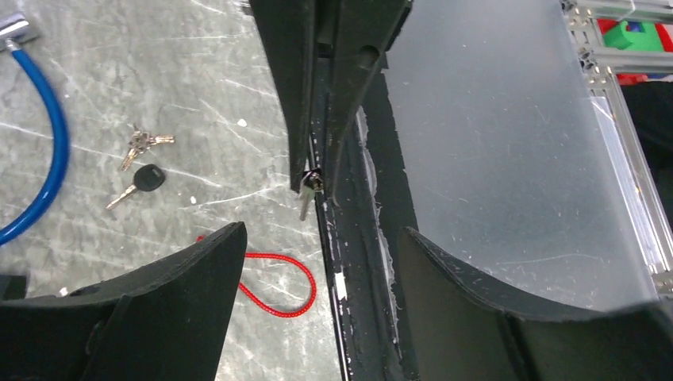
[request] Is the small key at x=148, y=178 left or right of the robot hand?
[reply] left
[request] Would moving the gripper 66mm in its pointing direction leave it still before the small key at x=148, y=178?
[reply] Yes
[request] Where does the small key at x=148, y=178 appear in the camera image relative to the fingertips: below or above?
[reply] Above
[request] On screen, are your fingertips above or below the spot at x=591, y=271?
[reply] Above
